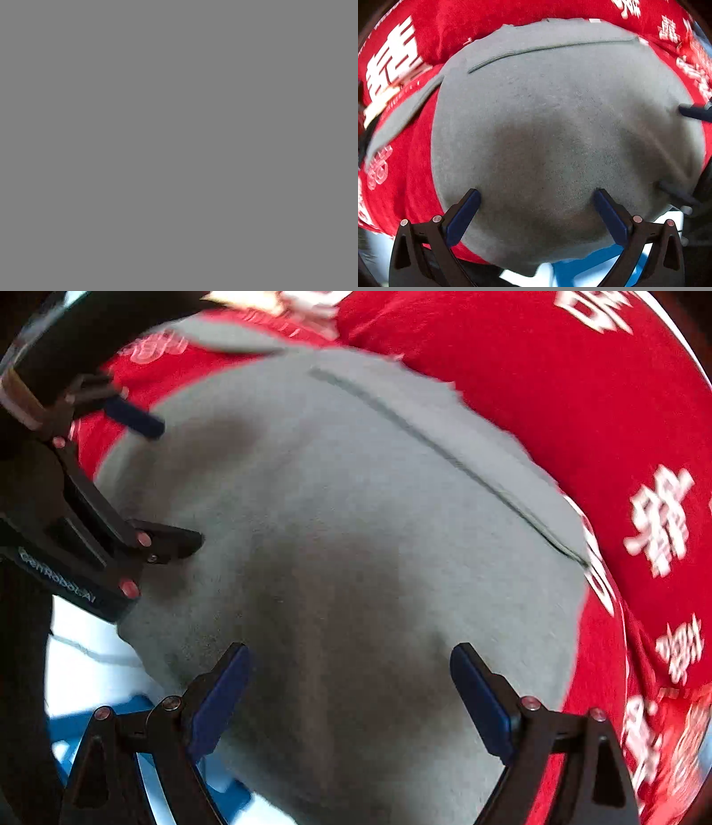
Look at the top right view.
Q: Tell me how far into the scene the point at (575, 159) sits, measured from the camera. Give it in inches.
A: About 4.0 inches.
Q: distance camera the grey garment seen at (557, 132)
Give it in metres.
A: About 0.108 metres.
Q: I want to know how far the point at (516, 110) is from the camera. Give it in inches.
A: About 4.5 inches.
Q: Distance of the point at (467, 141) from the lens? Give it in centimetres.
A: About 11.6 centimetres.
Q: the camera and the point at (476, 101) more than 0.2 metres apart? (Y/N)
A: N.
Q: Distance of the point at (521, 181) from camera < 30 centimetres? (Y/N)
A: Y.
